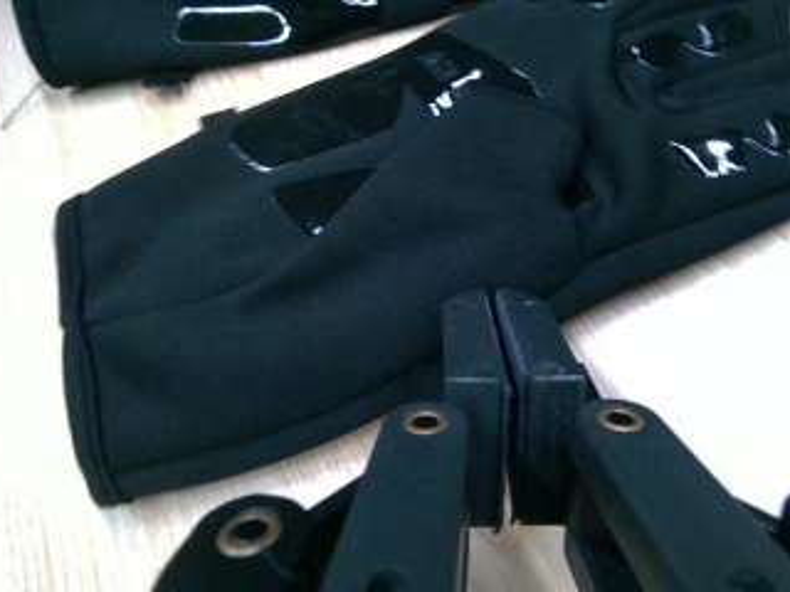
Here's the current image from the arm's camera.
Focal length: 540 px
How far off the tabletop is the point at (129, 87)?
about 0.000 meters
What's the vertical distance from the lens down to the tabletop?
about 0.111 meters
